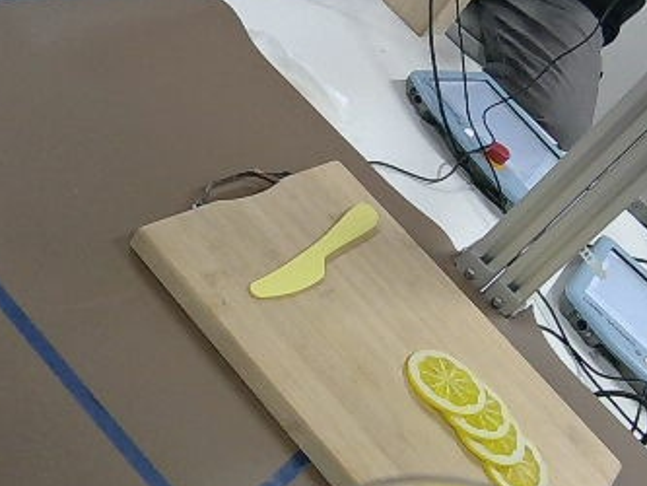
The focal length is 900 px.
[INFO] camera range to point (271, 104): 77.9 centimeters
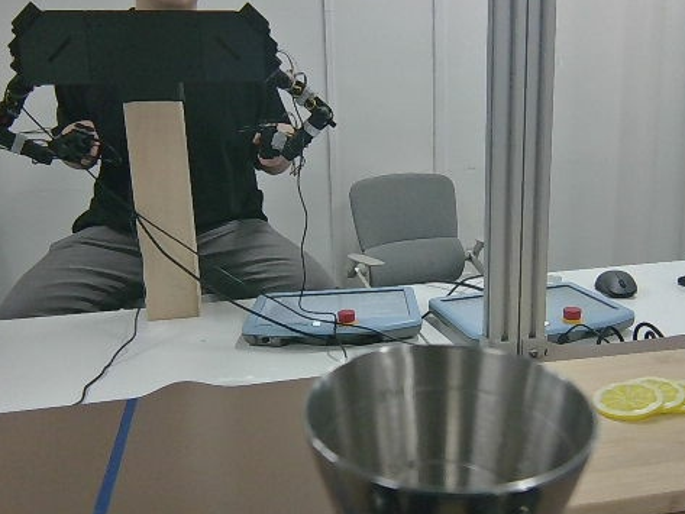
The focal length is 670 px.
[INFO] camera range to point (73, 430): 61.4 centimeters
